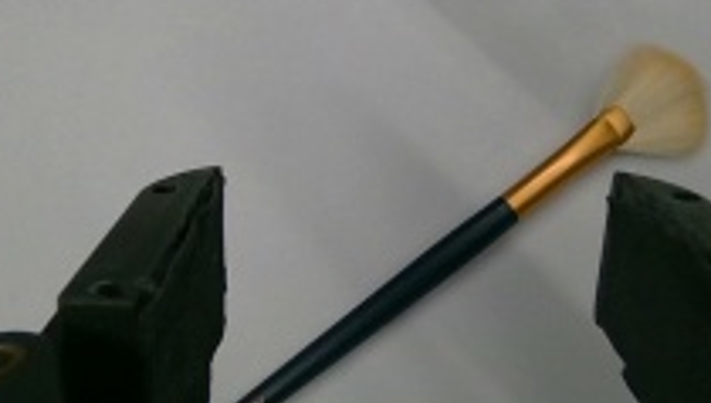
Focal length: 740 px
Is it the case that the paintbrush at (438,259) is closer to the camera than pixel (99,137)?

yes

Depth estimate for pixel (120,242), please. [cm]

Roughly 8.0 centimetres.

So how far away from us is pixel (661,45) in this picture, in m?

Somewhere near 0.181 metres.

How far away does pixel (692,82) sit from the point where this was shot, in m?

Pixel (692,82) sits about 0.171 metres away.

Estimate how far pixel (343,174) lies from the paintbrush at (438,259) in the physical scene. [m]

0.033 metres

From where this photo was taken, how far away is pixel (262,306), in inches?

Depth: 7.1 inches.

